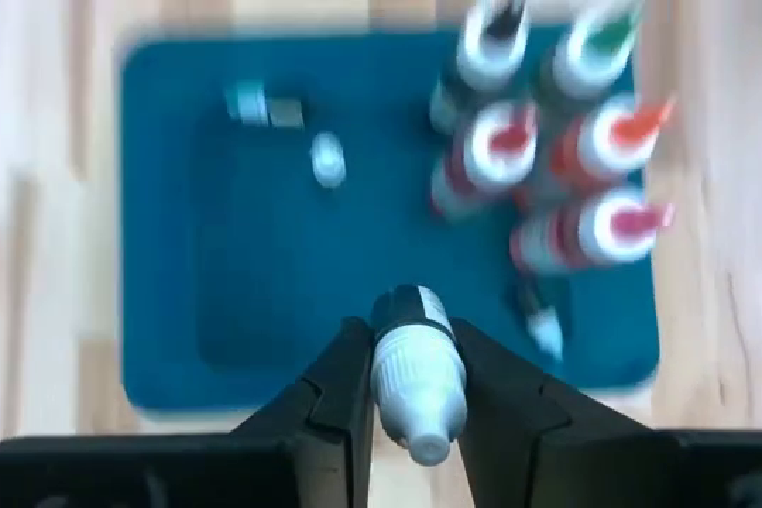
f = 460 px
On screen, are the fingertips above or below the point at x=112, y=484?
above
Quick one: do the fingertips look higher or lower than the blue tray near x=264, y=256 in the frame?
lower
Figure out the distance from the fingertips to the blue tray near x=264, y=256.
~0.190 meters
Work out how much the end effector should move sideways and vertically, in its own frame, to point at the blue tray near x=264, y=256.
0.072 meters to the left; 0.044 meters down
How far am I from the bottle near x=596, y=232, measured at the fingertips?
~0.122 meters
